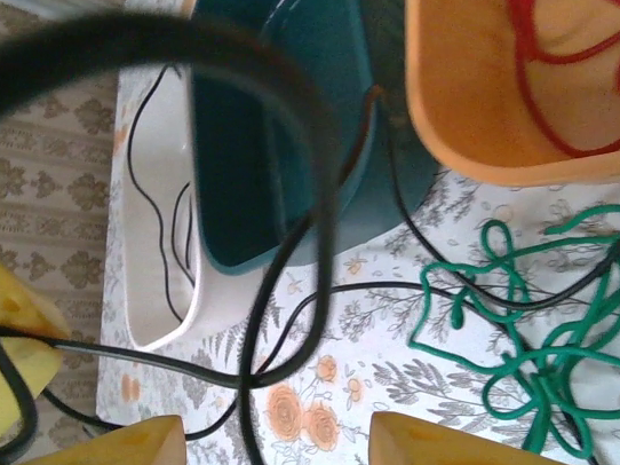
If you stood in front of the camera looking at it, would the white tray at 145,265 be on your left?
1. no
2. yes
1. no
If the gripper is at the image centre, which way, right or left, must it move in the image to get away from the white tray at 145,265?
1. left
2. right
2. right
